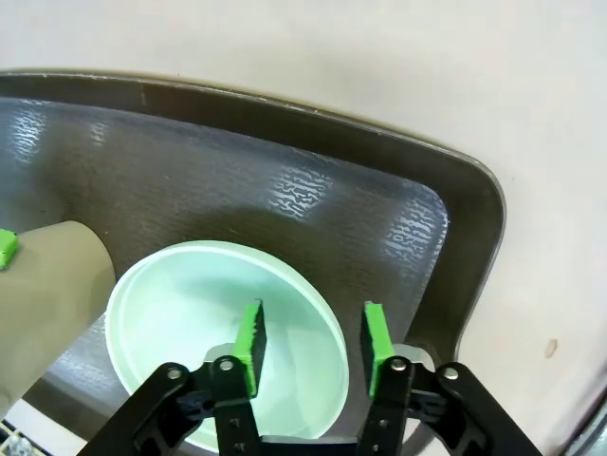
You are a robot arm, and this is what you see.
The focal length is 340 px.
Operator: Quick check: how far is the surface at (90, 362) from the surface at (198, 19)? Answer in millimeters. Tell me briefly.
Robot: Best guess: 247 mm.
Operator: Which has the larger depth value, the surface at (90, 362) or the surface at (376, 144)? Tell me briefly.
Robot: the surface at (90, 362)
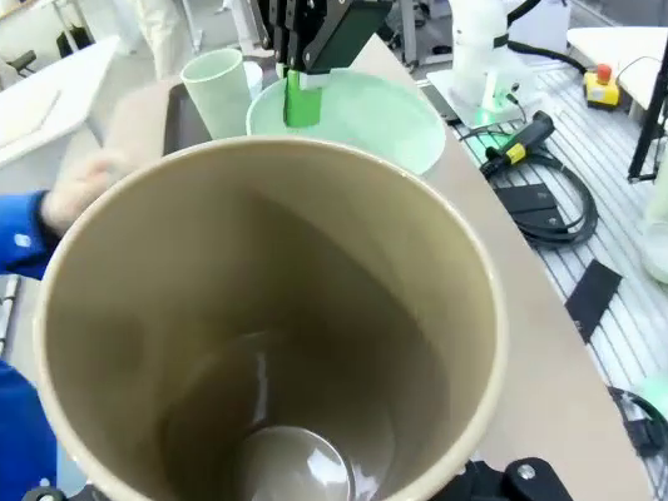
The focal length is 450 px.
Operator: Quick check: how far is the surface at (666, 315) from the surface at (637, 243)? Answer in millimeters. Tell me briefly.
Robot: Best guess: 142 mm.
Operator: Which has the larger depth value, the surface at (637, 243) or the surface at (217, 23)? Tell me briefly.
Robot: the surface at (217, 23)
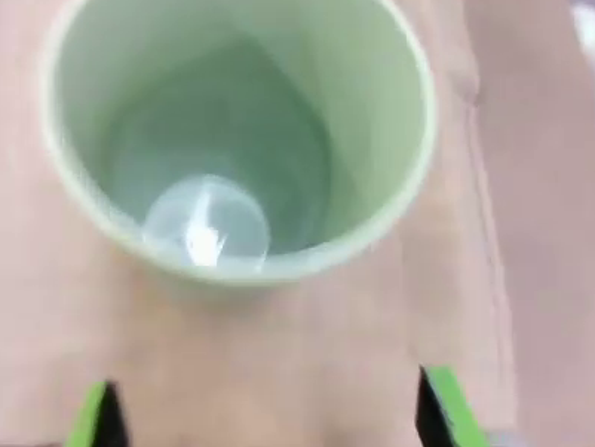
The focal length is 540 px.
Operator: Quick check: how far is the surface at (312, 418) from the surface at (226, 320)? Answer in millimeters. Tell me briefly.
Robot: Best guess: 64 mm.
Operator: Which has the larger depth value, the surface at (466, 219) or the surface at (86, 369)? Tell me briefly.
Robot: the surface at (466, 219)
